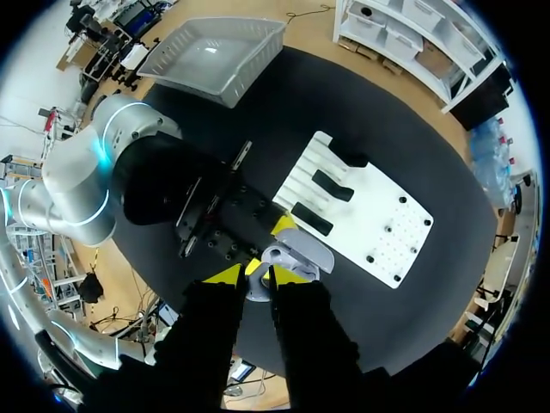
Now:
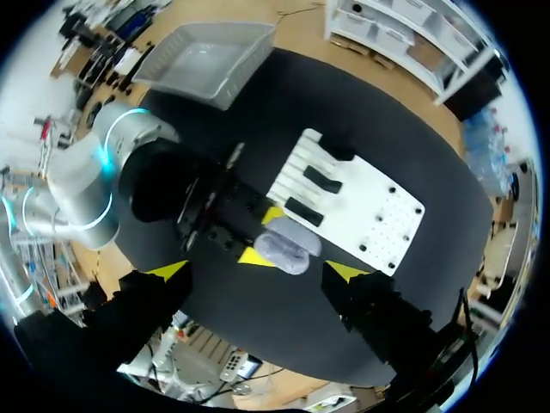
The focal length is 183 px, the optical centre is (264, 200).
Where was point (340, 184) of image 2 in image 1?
[352, 192]
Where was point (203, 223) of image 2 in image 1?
[203, 228]
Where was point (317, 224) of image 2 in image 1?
[326, 234]
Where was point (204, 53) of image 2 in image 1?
[211, 49]
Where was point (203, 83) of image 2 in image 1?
[209, 78]
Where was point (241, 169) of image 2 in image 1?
[246, 171]
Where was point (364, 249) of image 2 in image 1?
[371, 260]
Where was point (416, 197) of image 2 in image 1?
[425, 207]
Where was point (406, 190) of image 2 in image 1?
[416, 200]
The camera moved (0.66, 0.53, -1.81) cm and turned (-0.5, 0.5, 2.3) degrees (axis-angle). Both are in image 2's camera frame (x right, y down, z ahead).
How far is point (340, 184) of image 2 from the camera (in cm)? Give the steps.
Same point in image 1: (352, 192)
Lens distortion: too large to triangulate
Depth ≈ 26.1 cm
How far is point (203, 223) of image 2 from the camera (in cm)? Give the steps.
Same point in image 1: (203, 228)
Lens distortion: small
With the camera's turn undone = (203, 228) rotated by (0.5, -0.5, -2.3) degrees = (202, 229)
Disparity in y = 229 − 223 = 6 px, too small to triangulate
Depth ≈ 18.0 cm
